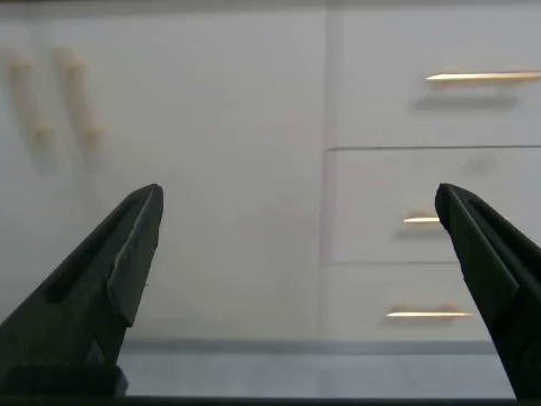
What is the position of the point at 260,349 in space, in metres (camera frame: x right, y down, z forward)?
(-0.022, 0.334, 0.844)

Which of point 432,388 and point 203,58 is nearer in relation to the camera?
point 203,58

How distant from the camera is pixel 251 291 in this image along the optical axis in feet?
2.488

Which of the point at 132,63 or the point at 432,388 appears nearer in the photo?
the point at 132,63

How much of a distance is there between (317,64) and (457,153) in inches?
9.88

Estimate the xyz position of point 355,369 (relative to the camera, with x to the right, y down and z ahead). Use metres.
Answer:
(0.180, 0.353, 0.777)

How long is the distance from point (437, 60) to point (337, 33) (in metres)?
0.139

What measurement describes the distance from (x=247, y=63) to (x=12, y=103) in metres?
0.361

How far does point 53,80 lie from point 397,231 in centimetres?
59.1

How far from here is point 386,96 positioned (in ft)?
1.694

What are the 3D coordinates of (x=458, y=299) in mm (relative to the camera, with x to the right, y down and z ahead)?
(364, 187, 708)

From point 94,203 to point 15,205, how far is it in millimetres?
140

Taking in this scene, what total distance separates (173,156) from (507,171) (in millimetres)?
526

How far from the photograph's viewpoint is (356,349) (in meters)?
0.793

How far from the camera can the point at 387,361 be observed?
0.780 m

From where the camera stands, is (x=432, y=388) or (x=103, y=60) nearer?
(x=103, y=60)

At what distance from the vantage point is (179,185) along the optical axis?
0.630 meters

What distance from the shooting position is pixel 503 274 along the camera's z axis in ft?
0.284

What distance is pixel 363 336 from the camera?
796 mm

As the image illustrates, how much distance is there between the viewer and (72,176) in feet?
2.049

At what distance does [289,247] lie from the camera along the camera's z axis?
2.233 ft
